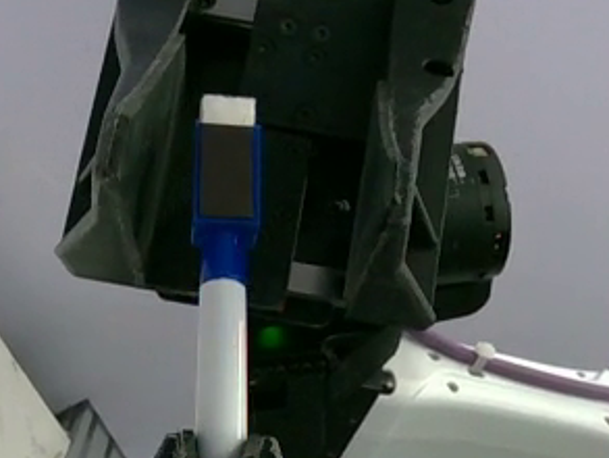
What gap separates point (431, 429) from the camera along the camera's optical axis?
1.201ft

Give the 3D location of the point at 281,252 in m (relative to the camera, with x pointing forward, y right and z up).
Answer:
(0.216, -0.006, -0.007)

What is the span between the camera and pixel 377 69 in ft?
0.767

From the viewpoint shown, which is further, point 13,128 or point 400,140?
point 13,128

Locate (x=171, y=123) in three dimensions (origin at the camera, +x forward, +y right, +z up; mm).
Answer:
(194, -31, 24)

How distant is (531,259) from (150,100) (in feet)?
1.968

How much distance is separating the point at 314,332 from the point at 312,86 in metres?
0.122

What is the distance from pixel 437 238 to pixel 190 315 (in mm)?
527

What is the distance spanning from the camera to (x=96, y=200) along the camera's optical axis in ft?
0.513

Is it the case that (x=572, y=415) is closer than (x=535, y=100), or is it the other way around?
(x=572, y=415)

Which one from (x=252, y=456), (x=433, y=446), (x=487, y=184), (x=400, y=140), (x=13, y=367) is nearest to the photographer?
(x=252, y=456)

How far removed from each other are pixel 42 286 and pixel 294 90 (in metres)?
0.536

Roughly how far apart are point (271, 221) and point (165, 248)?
0.095ft

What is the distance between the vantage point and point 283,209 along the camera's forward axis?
0.721 ft

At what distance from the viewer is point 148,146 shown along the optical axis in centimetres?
17.0

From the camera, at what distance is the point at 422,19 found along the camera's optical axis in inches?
8.78

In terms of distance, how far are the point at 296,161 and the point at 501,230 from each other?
0.361 ft

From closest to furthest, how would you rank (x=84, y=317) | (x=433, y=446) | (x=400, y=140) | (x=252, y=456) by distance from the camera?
(x=252, y=456), (x=400, y=140), (x=433, y=446), (x=84, y=317)

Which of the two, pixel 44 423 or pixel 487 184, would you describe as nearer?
pixel 487 184

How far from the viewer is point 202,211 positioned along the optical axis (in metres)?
0.157

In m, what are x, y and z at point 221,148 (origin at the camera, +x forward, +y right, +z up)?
(0.164, -0.017, 0.016)

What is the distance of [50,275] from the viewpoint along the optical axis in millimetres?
704

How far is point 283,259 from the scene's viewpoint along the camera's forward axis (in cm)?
21.5
